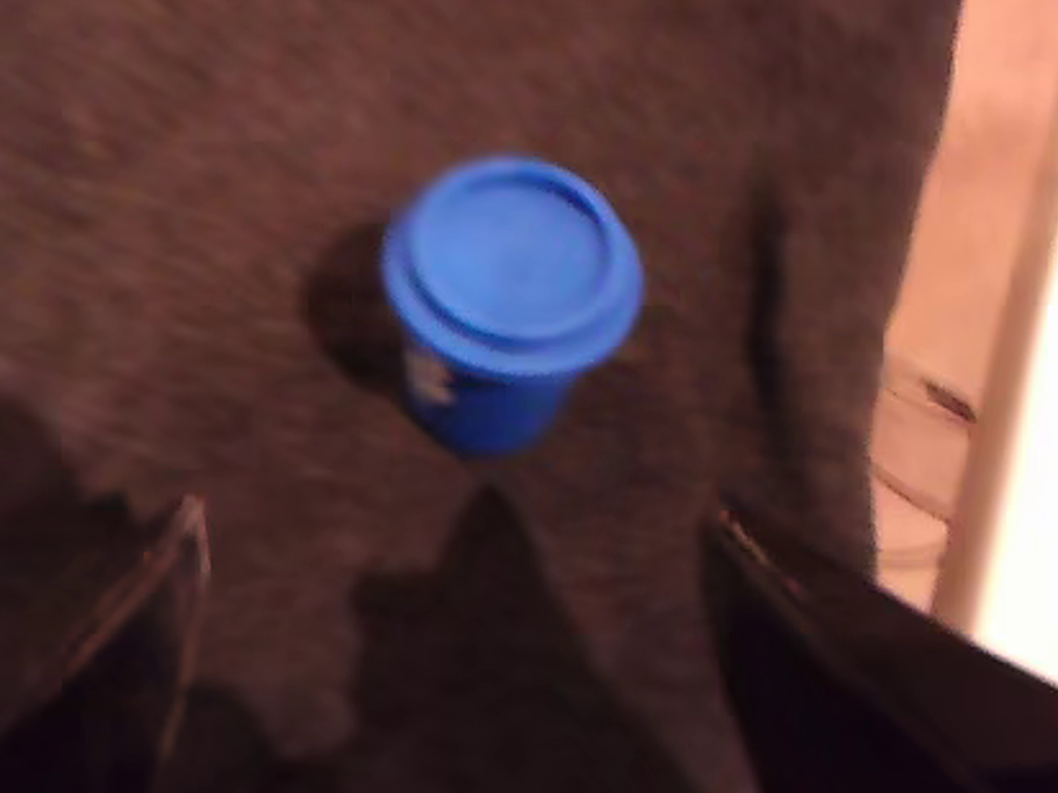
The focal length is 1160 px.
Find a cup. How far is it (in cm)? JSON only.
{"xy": [512, 270], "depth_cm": 15.9}
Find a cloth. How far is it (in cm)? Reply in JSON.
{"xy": [44, 1], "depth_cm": 23.7}
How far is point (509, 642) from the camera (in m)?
0.165
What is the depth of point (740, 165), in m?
0.222
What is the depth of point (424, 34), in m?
0.240
